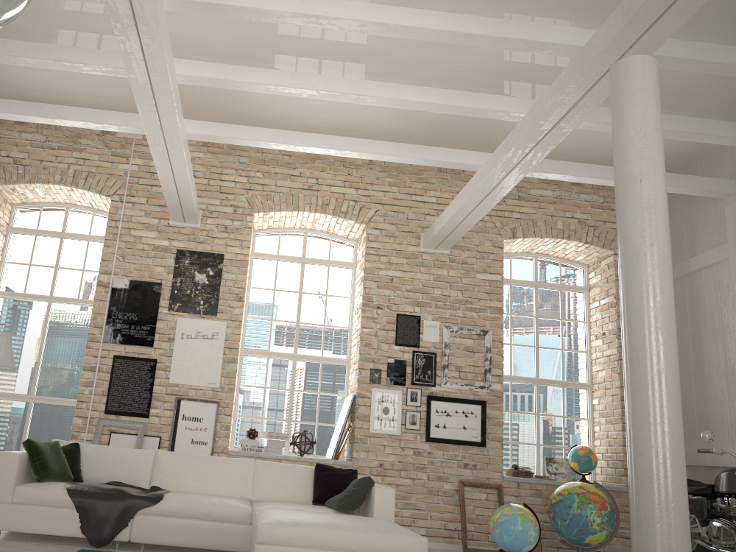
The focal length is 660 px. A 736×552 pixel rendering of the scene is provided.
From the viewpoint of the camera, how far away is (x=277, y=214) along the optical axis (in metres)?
8.27

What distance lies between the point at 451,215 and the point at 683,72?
2560 millimetres

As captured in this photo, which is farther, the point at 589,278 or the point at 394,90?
the point at 589,278

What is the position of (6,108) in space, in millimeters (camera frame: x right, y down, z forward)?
(-3850, -1798, 6589)

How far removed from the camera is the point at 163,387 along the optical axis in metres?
7.37

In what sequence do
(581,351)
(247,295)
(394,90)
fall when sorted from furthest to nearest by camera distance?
(581,351) > (247,295) > (394,90)

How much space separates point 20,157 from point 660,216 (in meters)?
7.26

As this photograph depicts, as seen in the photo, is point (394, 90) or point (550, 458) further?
point (550, 458)

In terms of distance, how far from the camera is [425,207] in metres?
8.56

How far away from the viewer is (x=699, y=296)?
8.32m

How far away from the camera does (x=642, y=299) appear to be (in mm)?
3410

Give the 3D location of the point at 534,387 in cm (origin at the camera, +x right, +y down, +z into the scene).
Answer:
(215, 146, 894)

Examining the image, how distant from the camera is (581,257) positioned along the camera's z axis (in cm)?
930

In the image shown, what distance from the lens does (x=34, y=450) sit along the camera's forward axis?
17.2 feet

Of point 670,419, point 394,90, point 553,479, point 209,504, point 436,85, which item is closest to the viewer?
point 670,419

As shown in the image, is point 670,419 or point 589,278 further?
point 589,278

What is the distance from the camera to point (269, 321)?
8499 mm

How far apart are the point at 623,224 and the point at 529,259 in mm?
5896

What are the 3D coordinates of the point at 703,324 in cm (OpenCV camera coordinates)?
(385, 56, 819)

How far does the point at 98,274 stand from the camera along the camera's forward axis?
8.23 meters

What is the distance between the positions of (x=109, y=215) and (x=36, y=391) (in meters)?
2.39

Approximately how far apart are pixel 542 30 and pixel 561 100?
2.38 ft

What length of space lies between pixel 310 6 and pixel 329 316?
4.50 m
